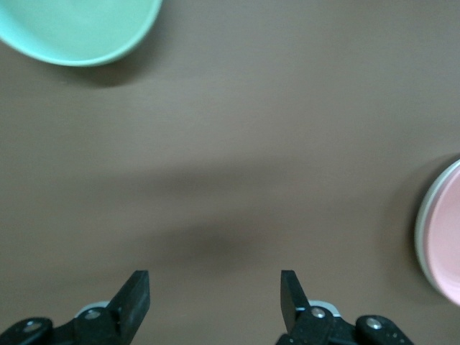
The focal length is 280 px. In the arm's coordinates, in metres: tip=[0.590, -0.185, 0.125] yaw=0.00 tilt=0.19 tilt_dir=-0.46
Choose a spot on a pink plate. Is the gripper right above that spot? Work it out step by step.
Pink plate: at (438, 218)
Spot straight below the gripper: (201, 213)
Gap right in the image ~ 0.292 m
Gap up in the image ~ -0.026 m
Image right, in the arm's axes = (cos(yaw), sin(yaw)) = (cos(0.00), sin(0.00)) = (1.000, 0.000)
Image up, in the arm's axes = (-sin(yaw), cos(yaw)) = (0.000, 1.000)
Move = gap right * image right + gap up * image up = 0.292 * (1.000, 0.000) + (-0.026) * (0.000, 1.000) = (0.292, -0.026) m
Target = tip + move = (0.590, -0.185) + (0.292, -0.026) = (0.882, -0.211) m
Length of the move = sqrt(0.292**2 + (-0.026)**2) = 0.293 m
Lined up (within 0.02 m)? 0.293 >= 0.02, so no
